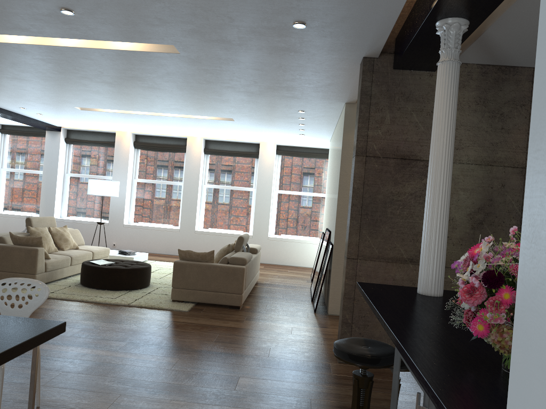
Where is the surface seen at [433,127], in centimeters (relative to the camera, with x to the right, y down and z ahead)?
(115, -56, 341)

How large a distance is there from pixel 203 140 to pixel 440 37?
28.9ft

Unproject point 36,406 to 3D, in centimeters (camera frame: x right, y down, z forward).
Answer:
(-159, 136, 318)

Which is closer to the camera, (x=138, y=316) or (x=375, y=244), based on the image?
(x=375, y=244)

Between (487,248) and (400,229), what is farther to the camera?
(400,229)

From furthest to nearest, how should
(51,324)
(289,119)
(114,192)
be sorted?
(114,192) → (289,119) → (51,324)

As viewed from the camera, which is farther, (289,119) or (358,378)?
(289,119)

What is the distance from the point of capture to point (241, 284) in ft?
21.3

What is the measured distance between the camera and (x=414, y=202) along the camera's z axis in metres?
4.57

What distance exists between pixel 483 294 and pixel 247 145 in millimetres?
10603

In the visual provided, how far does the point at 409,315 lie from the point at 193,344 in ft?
9.20

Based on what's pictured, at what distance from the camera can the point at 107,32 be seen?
4.52 m

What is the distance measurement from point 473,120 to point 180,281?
423 centimetres

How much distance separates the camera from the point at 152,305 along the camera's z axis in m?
6.22

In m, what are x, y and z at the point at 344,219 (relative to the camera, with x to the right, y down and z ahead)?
(1.00, 0.21, 6.65)

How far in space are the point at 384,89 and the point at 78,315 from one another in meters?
4.25

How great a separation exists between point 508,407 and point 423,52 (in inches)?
141

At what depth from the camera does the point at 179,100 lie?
7.47 m

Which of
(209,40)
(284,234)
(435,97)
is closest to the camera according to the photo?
(435,97)

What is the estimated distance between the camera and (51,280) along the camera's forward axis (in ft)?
23.4

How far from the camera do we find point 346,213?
6.65 metres

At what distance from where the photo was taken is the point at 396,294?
3.29m

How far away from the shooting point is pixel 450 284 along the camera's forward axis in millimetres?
4543
